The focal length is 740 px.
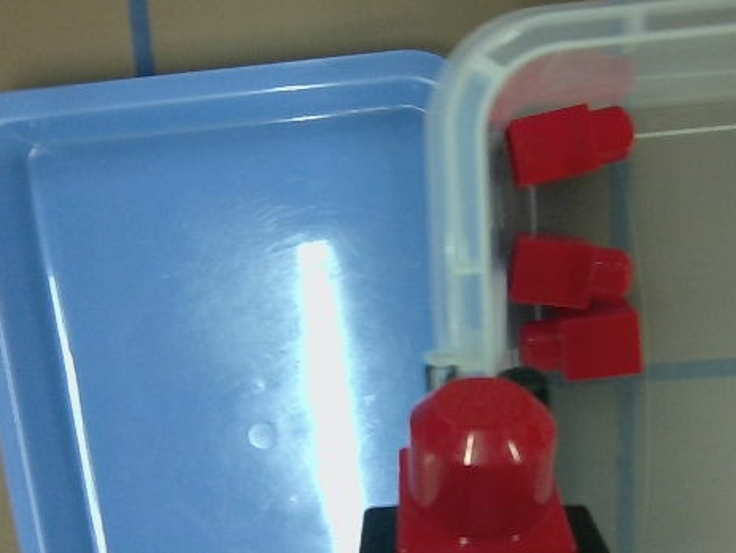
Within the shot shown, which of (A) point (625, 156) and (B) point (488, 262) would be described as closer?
(B) point (488, 262)

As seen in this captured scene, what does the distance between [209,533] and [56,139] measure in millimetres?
232

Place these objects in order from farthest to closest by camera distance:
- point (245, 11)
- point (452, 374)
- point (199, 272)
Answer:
1. point (199, 272)
2. point (245, 11)
3. point (452, 374)

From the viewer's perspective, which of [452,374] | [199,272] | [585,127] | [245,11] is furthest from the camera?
[199,272]

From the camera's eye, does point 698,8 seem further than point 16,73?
No

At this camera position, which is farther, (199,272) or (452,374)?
(199,272)

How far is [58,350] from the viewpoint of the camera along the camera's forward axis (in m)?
0.415

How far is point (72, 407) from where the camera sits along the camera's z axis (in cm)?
42.1

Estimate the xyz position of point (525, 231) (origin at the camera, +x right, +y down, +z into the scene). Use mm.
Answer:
(80, -23, 368)

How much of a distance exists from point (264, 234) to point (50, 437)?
16.8 centimetres

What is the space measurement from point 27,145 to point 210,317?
127 mm

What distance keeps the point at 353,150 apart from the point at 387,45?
54mm

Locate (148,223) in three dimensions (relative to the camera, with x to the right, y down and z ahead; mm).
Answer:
(-115, -28, 396)

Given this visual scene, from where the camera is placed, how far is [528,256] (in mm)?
343

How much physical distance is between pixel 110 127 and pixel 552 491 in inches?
12.43

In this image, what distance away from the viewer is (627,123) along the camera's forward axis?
0.324 meters

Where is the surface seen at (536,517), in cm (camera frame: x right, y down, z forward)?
(3.1, 4.5, 13.5)

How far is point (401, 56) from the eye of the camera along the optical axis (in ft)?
1.117

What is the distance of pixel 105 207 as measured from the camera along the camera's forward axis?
0.396 m

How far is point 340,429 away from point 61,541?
0.173m

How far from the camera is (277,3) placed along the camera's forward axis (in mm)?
364

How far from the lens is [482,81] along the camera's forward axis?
23.3 cm

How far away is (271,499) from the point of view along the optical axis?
0.421 metres
